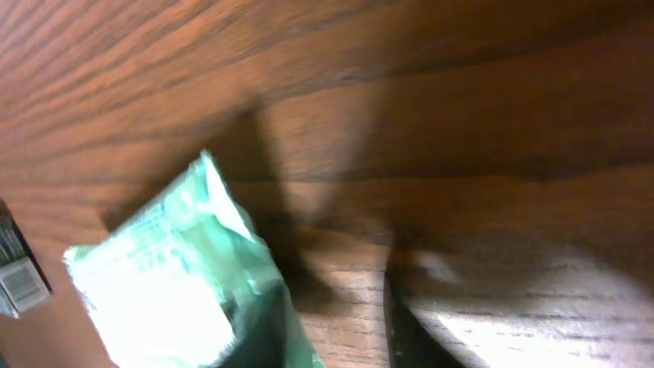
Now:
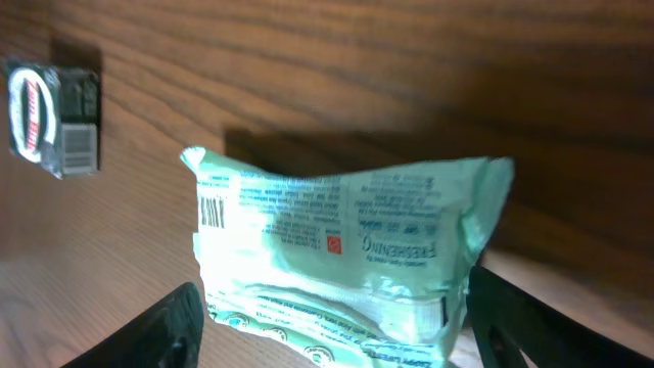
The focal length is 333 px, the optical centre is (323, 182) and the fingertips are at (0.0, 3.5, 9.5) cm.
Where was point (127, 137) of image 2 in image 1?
[50, 257]
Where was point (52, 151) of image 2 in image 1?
[3, 300]
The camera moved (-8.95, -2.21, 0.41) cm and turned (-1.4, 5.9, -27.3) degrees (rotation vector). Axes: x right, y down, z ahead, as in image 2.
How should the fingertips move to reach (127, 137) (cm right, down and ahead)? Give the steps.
Same point in image 1: (50, 257)
Lens distortion: small
Corrected for the turn = (50, 257) rotated by (1.4, -5.9, 27.3) degrees = (-15, 101)
Shift in x = -15 - 127 = -142 px
Pixels from centre = -15 - 323 = -338 px
Depth = (focal length * move right - pixels from centre * move ahead) / shift = (333 * (-8.95) - (-338) * 0.41) / (-142) = (-2980.35 - (-138.58)) / (-142) = -2841.77 / (-142) = 20.0 cm
Right of the camera = (x - centre x) * depth / focal length = (127 - 323) * 20.0 / 333 = -11.8 cm
Down from the camera = (y - centre y) * depth / focal length = (137 - 182) * 20.0 / 333 = -2.7 cm
Offset = (right, down, depth) - fingertips = (-11.8, -2.7, 20.0) - (0.0, 3.5, 9.5) = (-11.8, -6.2, 10.5) cm
If I closed now, would that point be between the fingertips? no
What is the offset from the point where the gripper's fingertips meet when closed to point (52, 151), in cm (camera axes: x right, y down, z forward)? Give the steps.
Same point in image 1: (3, 300)
Lens distortion: small
Corrected for the turn = (3, 300) rotated by (1.4, -5.9, 27.3) degrees = (-89, 118)
Shift in x = -89 - 52 = -141 px
Pixels from centre = -89 - 323 = -412 px
Depth = (focal length * move right - pixels from centre * move ahead) / shift = (333 * (-8.95) - (-412) * 0.41) / (-141) = (-2980.35 - (-168.92)) / (-141) = -2811.43 / (-141) = 19.9 cm
Right of the camera ~ -16.5 cm
Down from the camera ~ -1.9 cm
Offset = (right, down, depth) - fingertips = (-16.5, -1.9, 19.9) - (0.0, 3.5, 9.5) = (-16.5, -5.4, 10.4) cm
If I closed now, would that point be between the fingertips? no
